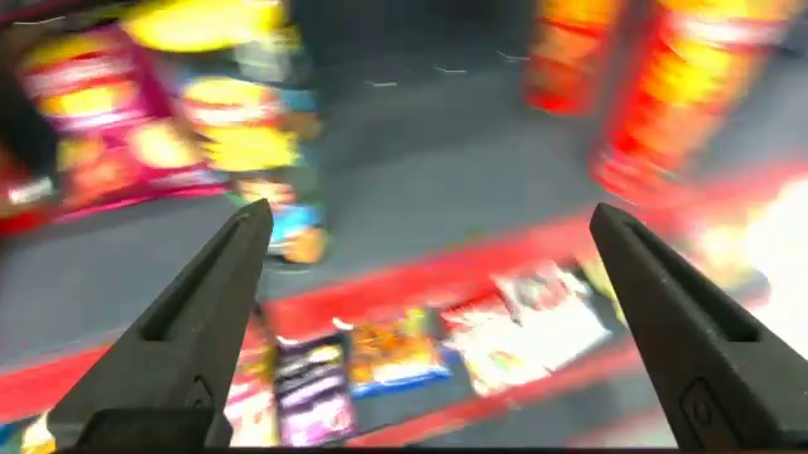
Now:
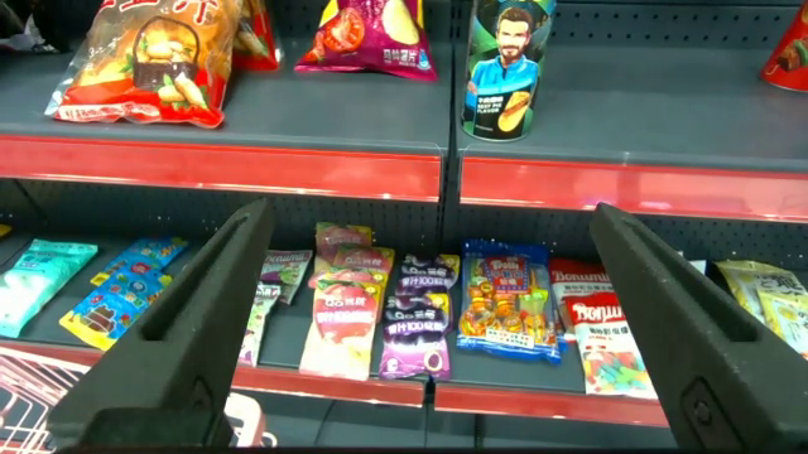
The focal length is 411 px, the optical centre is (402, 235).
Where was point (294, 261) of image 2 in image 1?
hidden
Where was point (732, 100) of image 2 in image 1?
[508, 143]
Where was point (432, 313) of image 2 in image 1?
[324, 369]
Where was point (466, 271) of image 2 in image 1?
hidden
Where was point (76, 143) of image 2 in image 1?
out of view
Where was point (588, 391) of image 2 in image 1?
[479, 391]
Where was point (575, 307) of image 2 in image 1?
[450, 316]
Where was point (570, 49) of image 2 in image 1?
[365, 103]
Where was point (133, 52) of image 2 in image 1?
out of view
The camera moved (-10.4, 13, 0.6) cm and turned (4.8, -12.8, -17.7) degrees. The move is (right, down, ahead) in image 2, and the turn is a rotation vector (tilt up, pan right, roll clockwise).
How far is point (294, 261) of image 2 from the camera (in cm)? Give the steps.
Same point in image 1: hidden, so can't triangulate
Estimated depth: about 81.2 cm
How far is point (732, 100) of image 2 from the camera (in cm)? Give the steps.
Same point in image 1: (508, 143)
Lens distortion: small
With the camera's turn undone = (508, 143) rotated by (-4.8, 12.8, 17.7) degrees = (631, 225)
Shift in y = 225 - 100 = 125 px
Pixels from centre = 225 - 235 = -10 px
Depth = (focal length * move down - pixels from centre * move ahead) / shift = (411 * 13 - (-10) * 0.6) / 125 = (5343 - (-6)) / 125 = 5349 / 125 = 42.8 cm
